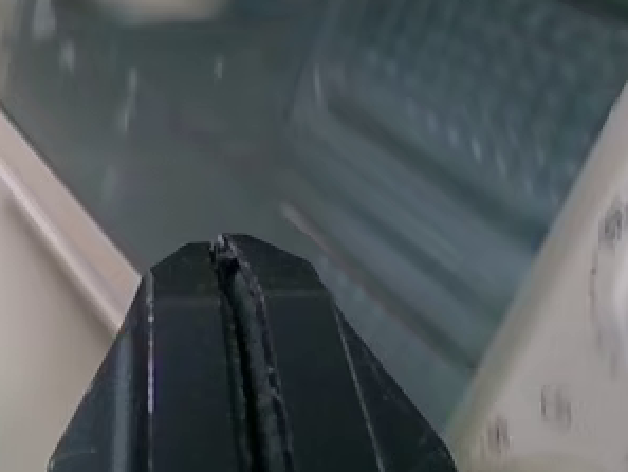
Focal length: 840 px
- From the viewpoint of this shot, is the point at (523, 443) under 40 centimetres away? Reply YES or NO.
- YES.
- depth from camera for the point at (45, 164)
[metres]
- 0.315 metres.
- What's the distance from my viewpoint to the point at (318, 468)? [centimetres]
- 6.2 centimetres.
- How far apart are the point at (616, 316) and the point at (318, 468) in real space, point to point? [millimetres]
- 112 millimetres.
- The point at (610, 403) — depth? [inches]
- 6.4 inches.
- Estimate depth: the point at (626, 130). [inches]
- 6.1 inches.
